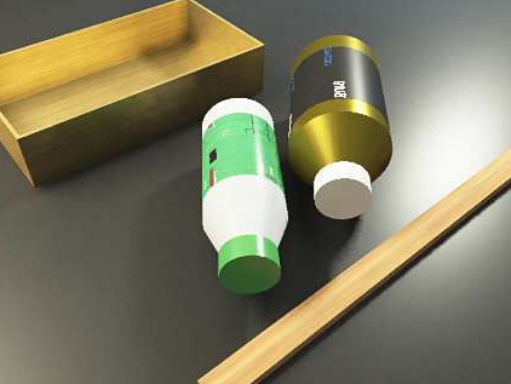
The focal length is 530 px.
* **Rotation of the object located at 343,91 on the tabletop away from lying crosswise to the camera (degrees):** 86 deg
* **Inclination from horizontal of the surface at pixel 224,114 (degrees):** 22 deg
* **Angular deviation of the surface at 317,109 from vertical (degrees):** 59 deg
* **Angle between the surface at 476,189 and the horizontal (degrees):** 0 deg
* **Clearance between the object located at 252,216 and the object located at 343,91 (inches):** 0.2 inches
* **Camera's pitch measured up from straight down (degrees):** 47 deg
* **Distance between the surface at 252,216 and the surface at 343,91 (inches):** 3.8 inches
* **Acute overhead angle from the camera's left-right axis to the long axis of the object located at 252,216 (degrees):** 86 deg
